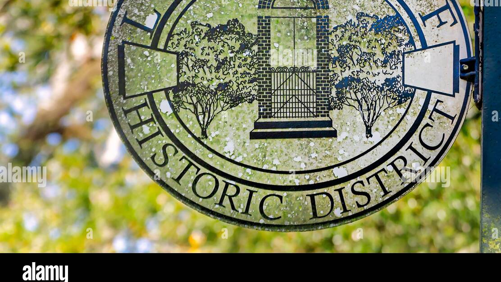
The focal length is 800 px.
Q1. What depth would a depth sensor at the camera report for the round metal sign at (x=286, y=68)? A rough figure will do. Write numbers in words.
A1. one hundred thirty-three centimetres

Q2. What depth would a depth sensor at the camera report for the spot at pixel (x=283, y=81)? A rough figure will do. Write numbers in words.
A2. one hundred thirty-three centimetres

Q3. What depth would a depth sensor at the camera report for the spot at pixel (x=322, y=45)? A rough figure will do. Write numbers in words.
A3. one hundred thirty-four centimetres

